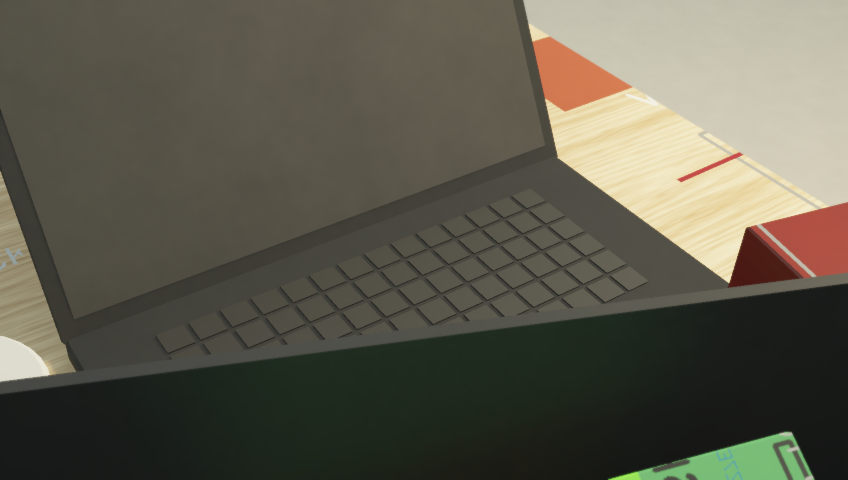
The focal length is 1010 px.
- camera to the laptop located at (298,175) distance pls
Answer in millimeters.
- about 603 mm
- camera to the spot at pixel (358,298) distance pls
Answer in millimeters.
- about 576 mm
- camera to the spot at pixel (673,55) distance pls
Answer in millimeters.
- about 2534 mm
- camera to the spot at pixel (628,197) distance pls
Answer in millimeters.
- about 687 mm
